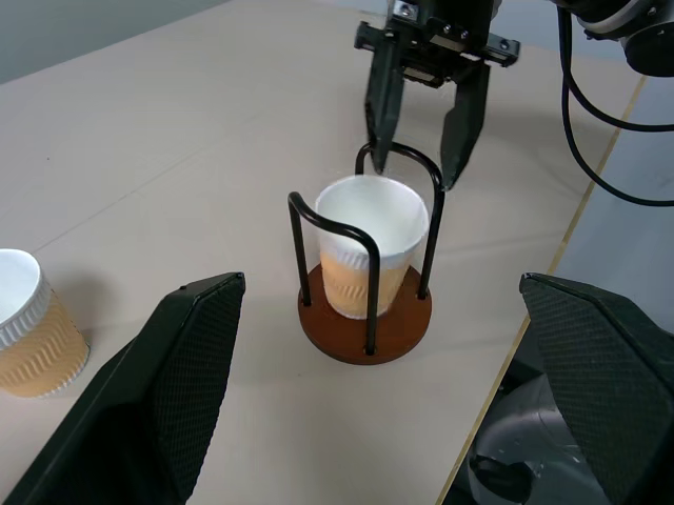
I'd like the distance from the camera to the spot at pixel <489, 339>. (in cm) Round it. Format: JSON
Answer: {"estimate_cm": 31}
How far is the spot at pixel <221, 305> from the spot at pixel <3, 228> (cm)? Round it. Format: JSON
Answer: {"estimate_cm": 44}
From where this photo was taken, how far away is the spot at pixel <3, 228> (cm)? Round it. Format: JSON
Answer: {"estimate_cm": 41}
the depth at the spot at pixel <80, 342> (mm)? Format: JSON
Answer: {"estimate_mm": 292}
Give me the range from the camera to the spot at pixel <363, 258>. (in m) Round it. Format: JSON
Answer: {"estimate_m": 0.24}
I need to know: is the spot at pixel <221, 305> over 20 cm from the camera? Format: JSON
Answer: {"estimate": false}
